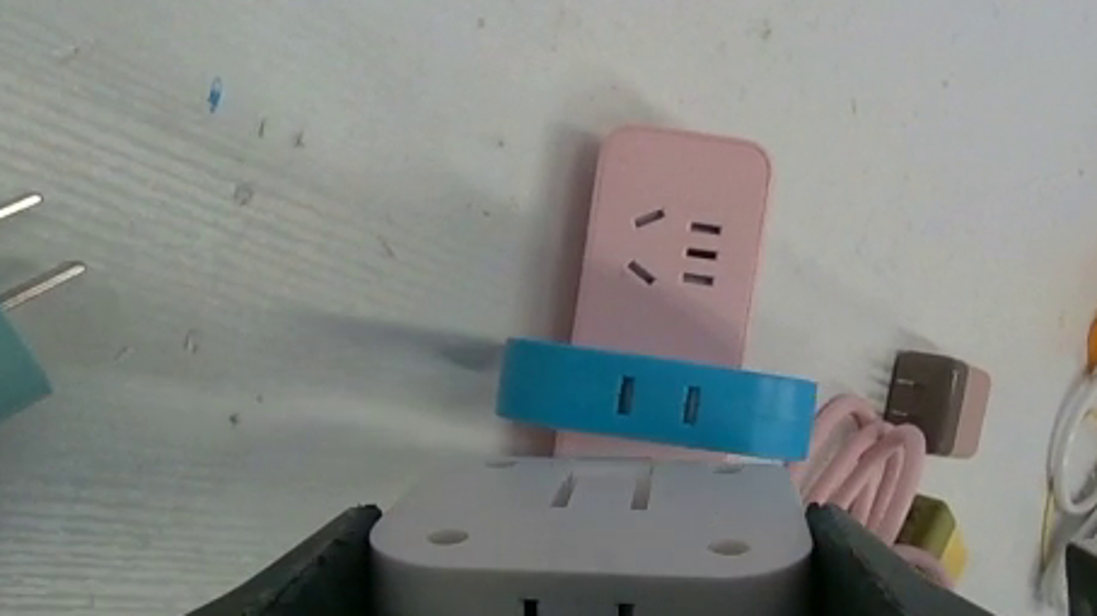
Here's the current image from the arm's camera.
<question>If the grey plug at 588,549 were put where the pink socket strip is and the pink socket strip where the grey plug at 588,549 is, would the pink socket strip be moving away from the camera?</question>
<answer>no</answer>
<question>If a photographer sorted just the grey plug at 588,549 and the pink socket strip into near and far layers, would the pink socket strip go in the background or the foreground?</question>
<answer>the background</answer>
<question>If you index the photo as a matrix with rows counted from the top, does the pink socket strip sit in a later row than the blue plug at 653,399?</question>
<answer>no</answer>
